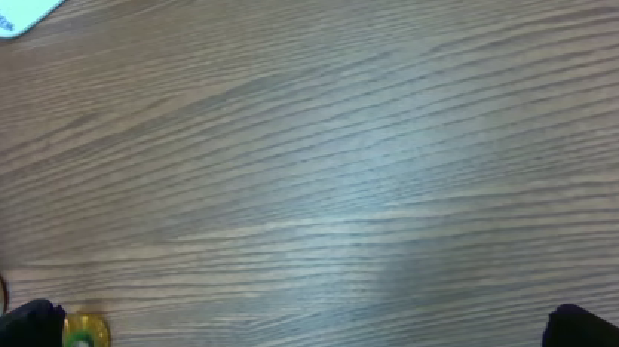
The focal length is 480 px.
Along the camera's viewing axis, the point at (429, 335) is 35.8 centimeters out.
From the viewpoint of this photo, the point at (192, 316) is 39.3 centimeters away.
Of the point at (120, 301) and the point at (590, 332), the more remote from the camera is the point at (120, 301).
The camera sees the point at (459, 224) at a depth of 36.0 centimeters.
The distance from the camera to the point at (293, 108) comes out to 39.2 centimeters.
